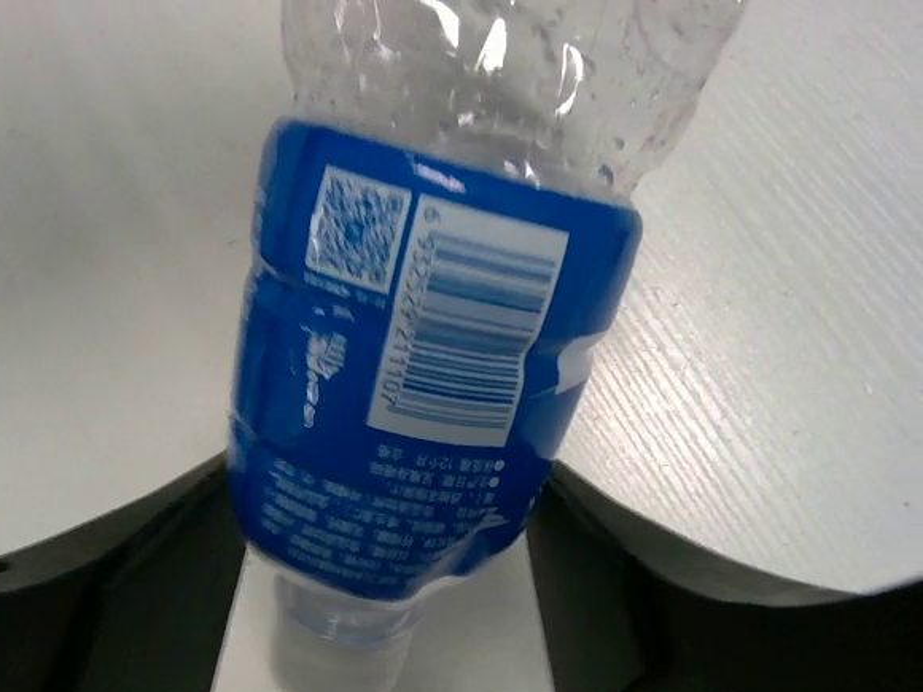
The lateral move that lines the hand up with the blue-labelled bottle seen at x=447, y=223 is 1.1 cm to the right.
